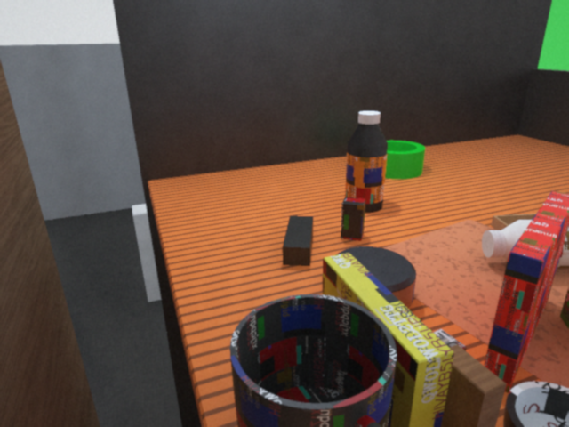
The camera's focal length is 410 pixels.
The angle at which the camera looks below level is 23°.
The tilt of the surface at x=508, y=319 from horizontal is 90°.
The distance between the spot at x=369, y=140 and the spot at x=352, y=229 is 13.5 cm.
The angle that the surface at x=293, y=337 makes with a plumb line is 1°.
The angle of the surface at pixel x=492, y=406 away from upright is 0°.
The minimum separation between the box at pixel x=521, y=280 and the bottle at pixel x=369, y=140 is 24.2 cm.
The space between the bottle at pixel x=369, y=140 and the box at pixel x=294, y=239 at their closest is 9.8 cm.
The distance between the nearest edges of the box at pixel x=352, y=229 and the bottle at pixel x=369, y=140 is 7.2 cm.
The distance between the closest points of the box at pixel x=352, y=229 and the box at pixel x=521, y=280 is 18.9 cm.
